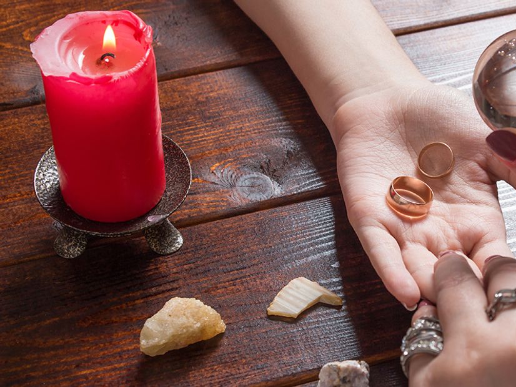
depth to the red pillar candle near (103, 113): 64cm
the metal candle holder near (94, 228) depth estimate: 69cm
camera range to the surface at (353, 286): 72cm
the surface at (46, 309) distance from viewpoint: 69cm
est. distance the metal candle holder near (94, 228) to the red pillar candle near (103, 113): 8cm
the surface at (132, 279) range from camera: 71cm
